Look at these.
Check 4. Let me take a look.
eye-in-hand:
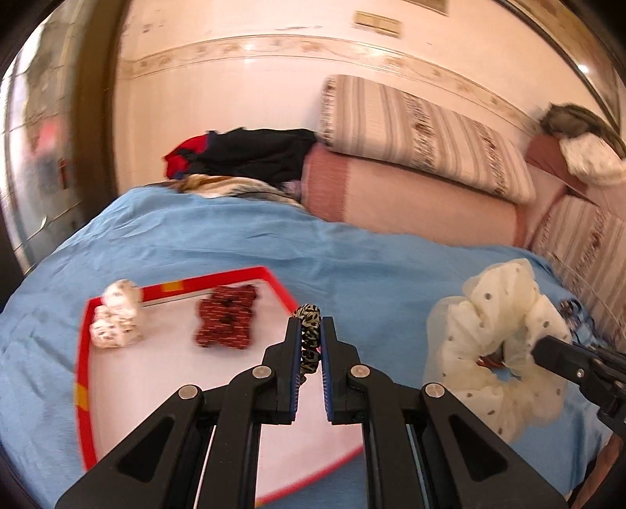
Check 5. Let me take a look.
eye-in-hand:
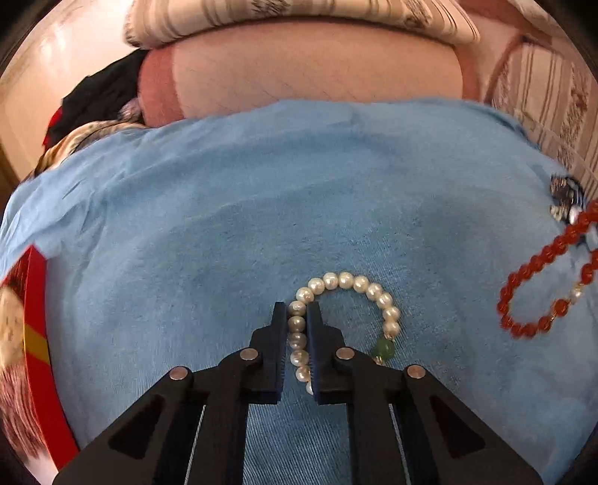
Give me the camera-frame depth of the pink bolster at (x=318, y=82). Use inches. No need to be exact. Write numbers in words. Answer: thirteen inches
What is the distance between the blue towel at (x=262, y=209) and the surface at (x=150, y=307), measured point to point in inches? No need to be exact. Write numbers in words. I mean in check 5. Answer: four inches
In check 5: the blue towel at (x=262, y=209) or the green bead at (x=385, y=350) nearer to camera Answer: the green bead
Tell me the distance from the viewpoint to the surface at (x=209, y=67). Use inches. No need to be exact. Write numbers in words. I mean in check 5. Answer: eleven inches
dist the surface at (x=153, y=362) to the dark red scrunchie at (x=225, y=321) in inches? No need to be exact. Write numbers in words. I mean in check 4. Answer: four inches
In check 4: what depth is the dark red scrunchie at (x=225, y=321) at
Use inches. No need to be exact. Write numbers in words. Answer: nine inches
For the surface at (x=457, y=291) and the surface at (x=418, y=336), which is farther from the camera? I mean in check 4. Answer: the surface at (x=457, y=291)
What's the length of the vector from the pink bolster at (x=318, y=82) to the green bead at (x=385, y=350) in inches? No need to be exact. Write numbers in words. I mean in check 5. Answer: seventeen inches
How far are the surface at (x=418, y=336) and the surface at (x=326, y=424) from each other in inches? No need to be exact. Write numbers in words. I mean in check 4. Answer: seven inches
